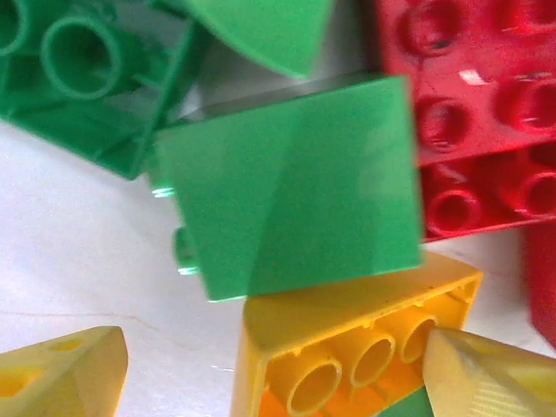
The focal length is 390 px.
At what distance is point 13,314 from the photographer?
4.30 inches

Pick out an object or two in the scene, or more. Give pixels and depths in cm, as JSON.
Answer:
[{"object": "green brick", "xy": [291, 185], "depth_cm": 6.1}, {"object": "upturned yellow brick", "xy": [350, 355], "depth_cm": 7.5}]

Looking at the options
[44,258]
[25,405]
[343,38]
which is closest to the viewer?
[25,405]

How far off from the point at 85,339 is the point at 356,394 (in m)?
0.06

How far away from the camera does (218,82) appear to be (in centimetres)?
8.5

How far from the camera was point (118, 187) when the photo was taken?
0.10 m

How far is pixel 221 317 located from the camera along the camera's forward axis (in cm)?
10.8

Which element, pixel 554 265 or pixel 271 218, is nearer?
pixel 271 218

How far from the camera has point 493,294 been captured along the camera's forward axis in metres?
0.10

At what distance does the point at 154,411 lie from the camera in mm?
122

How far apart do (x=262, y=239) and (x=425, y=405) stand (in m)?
0.07

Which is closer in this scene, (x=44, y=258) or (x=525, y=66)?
(x=525, y=66)

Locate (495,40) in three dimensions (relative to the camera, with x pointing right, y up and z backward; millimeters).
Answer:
(35, 27, -63)

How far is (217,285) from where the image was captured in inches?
2.70

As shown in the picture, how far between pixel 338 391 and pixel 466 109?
0.207ft

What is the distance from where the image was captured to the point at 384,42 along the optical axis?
64mm

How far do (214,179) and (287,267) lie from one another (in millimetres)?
20

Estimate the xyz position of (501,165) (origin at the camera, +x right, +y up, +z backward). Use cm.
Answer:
(4.2, 0.8, -7.2)
